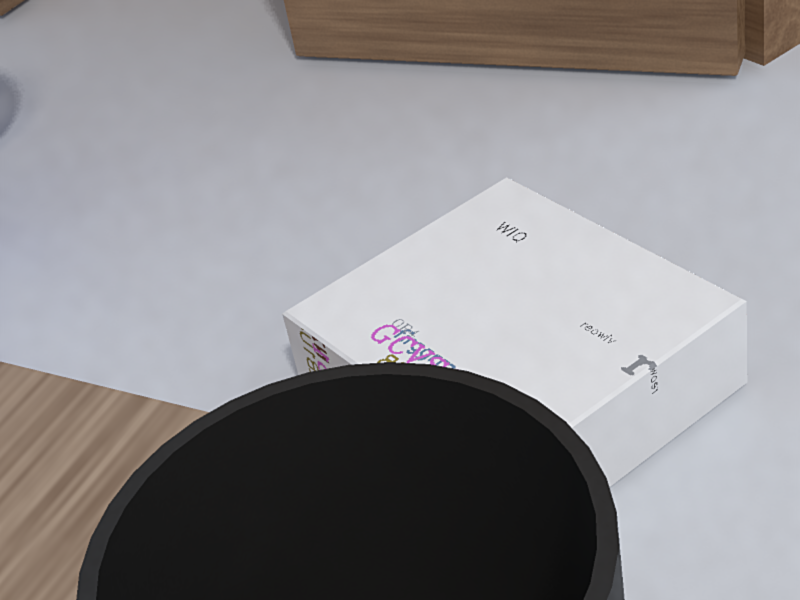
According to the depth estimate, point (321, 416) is 24.1 centimeters from the camera.
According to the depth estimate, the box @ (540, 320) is 33.9 centimeters from the camera.
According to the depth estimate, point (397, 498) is 25.4 centimeters from the camera.
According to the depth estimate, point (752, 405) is 34.5 centimeters from the camera.
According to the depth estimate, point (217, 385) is 38.2 centimeters from the camera.
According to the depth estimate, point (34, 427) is 38.0 centimeters from the camera.
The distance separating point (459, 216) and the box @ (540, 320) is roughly 5.1 centimeters.
